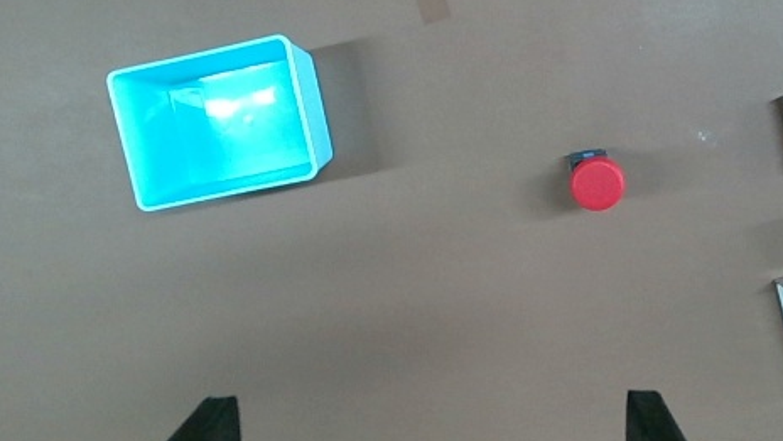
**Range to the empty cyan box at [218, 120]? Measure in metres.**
0.558

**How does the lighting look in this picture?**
Fairly even, with soft shadows and some glare

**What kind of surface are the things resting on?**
They are on a plain, flat, grayish-brown surface.

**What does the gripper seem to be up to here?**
It isn't clear, but the open gripper may be about to pick something up from the surface.

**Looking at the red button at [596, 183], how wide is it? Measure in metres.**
0.040

